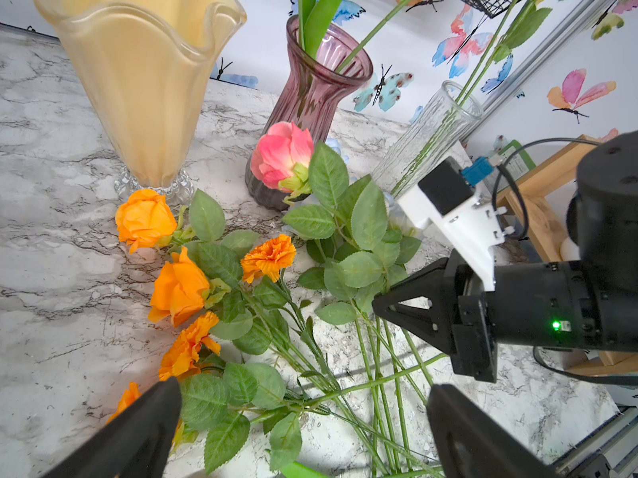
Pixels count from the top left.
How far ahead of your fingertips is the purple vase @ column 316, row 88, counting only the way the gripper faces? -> 24.8 centimeters
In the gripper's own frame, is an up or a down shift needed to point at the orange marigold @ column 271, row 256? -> down
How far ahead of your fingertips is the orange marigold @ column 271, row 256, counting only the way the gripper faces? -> 18.8 centimeters
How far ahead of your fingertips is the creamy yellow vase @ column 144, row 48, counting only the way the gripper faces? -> 14.8 centimeters
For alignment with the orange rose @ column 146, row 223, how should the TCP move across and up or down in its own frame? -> left 16.9 centimeters, then down 2.4 centimeters
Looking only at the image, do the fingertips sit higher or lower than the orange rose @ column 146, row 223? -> lower
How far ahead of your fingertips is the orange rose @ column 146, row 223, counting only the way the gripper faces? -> 20.5 centimeters
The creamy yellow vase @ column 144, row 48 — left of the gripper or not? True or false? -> true
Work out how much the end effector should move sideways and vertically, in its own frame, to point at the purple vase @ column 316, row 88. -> right 1.4 centimeters, then up 9.6 centimeters
